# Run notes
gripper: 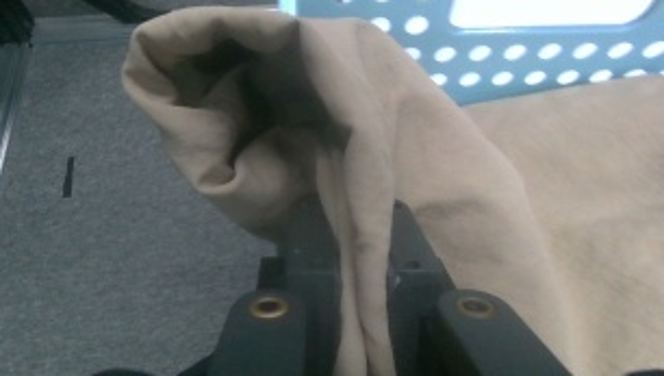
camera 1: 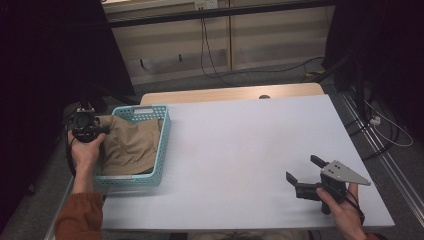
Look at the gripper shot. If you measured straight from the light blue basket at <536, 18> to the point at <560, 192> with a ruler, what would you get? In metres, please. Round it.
about 0.07 m

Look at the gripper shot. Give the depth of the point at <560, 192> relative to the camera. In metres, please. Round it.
about 0.21 m

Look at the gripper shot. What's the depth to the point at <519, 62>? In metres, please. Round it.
about 0.21 m

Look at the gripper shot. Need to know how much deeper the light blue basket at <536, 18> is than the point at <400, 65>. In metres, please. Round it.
about 0.06 m

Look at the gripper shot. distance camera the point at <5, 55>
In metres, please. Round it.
about 1.06 m

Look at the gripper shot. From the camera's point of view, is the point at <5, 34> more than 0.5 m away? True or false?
true

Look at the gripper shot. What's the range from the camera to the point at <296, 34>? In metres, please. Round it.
about 0.09 m

